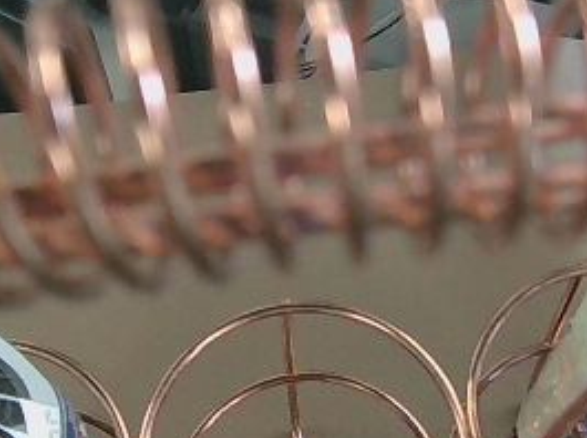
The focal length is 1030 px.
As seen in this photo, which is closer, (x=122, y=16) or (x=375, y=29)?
(x=122, y=16)

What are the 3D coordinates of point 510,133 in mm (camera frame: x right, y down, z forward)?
(14, -6, 68)

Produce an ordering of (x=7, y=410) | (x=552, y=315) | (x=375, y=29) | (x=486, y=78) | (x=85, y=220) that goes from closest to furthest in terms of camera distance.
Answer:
1. (x=85, y=220)
2. (x=486, y=78)
3. (x=7, y=410)
4. (x=552, y=315)
5. (x=375, y=29)

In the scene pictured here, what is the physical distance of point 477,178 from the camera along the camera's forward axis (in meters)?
0.068

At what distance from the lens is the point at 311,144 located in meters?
0.067

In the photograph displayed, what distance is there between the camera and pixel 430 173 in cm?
6.8

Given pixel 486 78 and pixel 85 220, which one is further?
pixel 486 78

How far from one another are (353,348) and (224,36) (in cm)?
34.3

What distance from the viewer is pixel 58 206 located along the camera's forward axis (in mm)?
69

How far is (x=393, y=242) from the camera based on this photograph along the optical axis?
16.63 inches

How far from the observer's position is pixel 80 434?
22.8 centimetres

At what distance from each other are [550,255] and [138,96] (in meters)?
0.364

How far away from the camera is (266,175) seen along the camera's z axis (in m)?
0.067

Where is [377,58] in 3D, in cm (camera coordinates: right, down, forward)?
(4.7, -9.0, 57.6)

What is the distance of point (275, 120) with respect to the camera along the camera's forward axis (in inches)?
17.50

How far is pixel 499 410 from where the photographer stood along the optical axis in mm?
386

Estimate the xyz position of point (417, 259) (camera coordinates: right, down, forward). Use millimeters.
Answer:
(50, 17, 418)

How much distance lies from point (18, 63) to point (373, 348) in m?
0.333

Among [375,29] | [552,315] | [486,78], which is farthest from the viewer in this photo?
[375,29]

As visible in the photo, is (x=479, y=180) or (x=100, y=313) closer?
(x=479, y=180)
